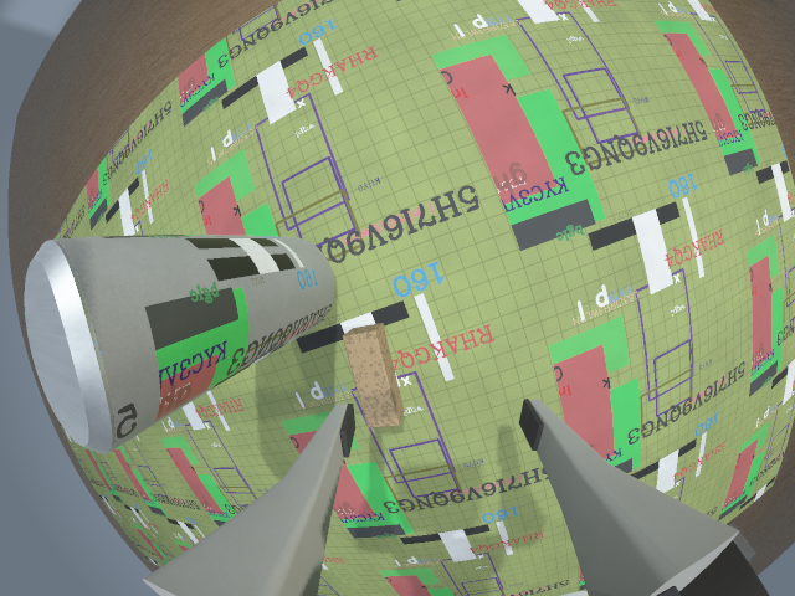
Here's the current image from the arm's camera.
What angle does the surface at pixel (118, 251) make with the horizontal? 90°.
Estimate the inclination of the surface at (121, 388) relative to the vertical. 0°.
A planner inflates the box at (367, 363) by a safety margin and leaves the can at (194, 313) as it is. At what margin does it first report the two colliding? 1.5 centimetres.
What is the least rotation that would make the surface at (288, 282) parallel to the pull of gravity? 0°.
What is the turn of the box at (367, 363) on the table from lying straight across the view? 77°.
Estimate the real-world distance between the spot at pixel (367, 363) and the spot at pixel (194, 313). 9.5 centimetres.
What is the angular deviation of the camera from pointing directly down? 13°.
